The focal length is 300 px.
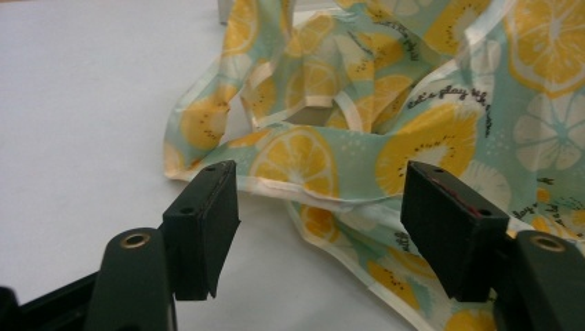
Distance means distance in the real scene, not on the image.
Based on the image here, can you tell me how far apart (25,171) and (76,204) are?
45 mm

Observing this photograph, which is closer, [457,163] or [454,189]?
[454,189]

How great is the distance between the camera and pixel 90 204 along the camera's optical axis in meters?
0.17

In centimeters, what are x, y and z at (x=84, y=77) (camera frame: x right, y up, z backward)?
(-17.3, 7.3, -24.7)

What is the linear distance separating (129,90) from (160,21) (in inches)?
4.92

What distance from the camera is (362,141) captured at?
0.14m

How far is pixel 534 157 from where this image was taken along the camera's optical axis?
0.518 ft

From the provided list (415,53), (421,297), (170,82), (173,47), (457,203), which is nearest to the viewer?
(457,203)

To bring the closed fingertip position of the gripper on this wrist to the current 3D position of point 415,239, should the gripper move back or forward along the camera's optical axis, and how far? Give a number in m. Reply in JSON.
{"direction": "back", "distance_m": 0.022}

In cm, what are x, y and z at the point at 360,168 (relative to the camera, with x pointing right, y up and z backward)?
(3.2, -0.1, -14.2)

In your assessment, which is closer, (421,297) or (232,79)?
(421,297)

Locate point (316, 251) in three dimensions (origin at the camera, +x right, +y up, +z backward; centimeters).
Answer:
(1.3, -4.8, -16.7)

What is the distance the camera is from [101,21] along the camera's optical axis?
0.31m

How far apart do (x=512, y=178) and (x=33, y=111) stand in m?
0.32

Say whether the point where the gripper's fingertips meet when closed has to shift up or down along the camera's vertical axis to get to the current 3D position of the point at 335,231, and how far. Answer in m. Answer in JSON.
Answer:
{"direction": "down", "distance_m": 0.029}

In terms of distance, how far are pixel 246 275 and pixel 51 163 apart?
145mm

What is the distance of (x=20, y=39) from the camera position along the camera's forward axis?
0.899ft

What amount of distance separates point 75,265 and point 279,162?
0.378ft

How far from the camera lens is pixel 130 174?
0.19 m

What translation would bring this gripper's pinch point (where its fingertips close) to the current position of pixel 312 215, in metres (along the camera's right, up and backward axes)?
(0.002, -0.021, -0.057)

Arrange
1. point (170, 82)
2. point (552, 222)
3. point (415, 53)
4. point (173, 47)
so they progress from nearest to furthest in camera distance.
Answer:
point (552, 222)
point (415, 53)
point (170, 82)
point (173, 47)

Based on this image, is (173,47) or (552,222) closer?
(552,222)

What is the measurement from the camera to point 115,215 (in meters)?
0.17

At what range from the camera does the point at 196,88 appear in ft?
0.59

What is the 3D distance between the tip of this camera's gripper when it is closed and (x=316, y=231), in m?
0.06

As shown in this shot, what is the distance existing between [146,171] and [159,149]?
0.065 feet

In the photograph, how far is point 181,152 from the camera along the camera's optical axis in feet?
0.61
